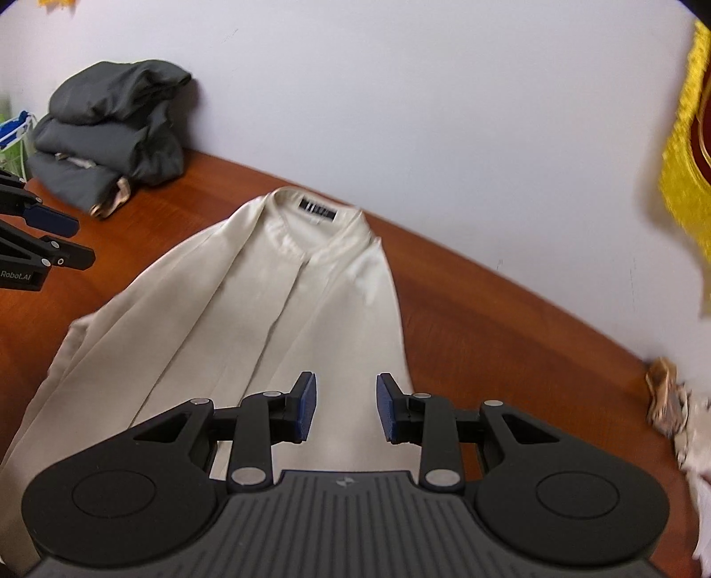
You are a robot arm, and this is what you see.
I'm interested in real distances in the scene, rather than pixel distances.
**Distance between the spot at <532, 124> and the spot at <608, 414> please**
Straight line: 438 mm.

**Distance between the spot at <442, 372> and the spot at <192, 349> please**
Straight line: 290 mm.

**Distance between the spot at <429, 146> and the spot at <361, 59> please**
Straight line: 149 mm.

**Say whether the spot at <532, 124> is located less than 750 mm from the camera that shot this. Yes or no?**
Yes.

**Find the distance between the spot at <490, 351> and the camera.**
Roughly 414 mm.

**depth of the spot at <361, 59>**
The depth is 339 mm.

